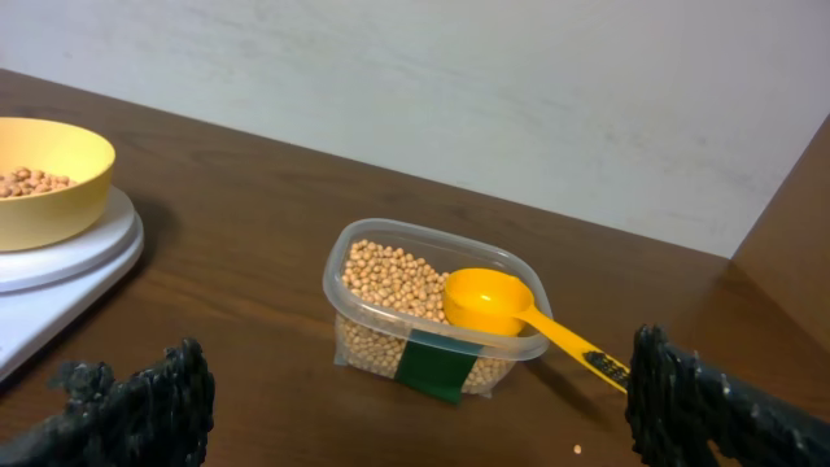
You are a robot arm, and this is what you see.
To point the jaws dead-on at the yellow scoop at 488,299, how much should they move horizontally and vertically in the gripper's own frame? 5.7 cm to the right, 10.7 cm down
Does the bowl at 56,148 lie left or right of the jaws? left
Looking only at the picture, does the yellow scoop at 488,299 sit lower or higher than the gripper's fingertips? higher
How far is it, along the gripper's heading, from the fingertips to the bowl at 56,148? ~24.0 cm
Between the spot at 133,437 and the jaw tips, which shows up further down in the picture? the spot at 133,437
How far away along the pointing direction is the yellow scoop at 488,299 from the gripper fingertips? ~19.7 cm
